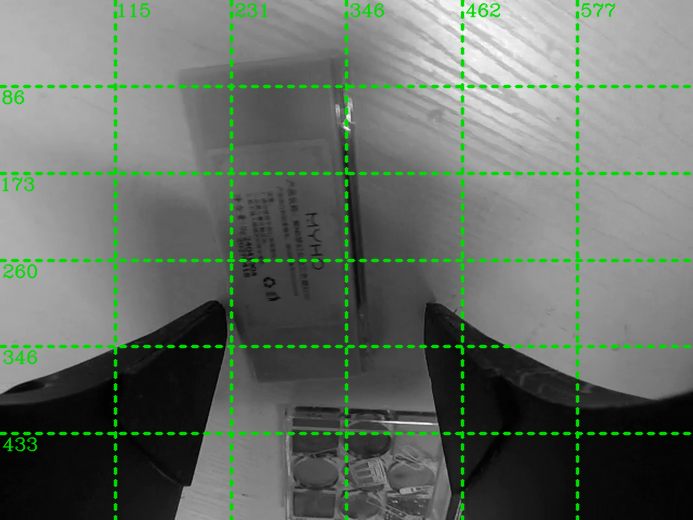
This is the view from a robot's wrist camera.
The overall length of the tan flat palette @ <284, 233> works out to 10.5 cm.
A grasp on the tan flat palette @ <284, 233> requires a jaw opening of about 4.4 cm.
